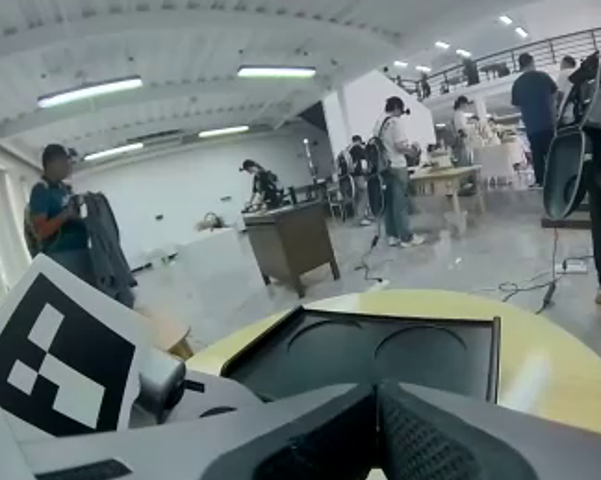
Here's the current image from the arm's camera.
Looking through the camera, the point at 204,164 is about 555 centimetres away.
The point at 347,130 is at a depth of 470 centimetres.
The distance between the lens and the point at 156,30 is 236 centimetres.
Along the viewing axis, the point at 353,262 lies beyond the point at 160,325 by 140 centimetres.
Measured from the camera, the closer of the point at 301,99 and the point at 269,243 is the point at 269,243.
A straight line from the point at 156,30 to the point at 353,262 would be 307 centimetres long.
